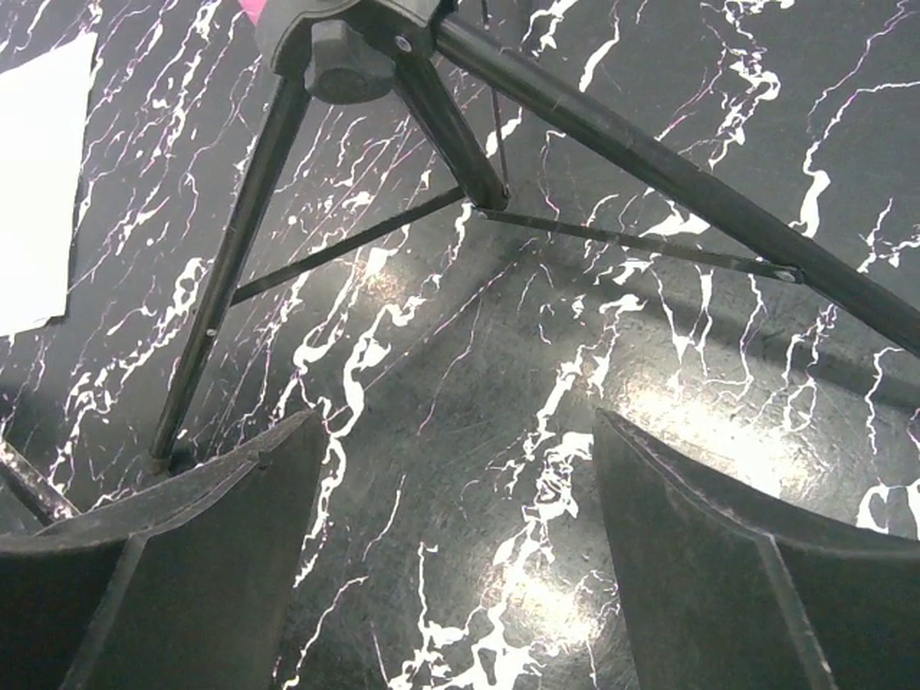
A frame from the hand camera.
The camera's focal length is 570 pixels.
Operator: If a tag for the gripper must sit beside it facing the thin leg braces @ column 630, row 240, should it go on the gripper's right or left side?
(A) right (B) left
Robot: (A)
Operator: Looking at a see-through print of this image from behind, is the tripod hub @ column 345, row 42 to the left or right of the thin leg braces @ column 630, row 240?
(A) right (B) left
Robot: (A)
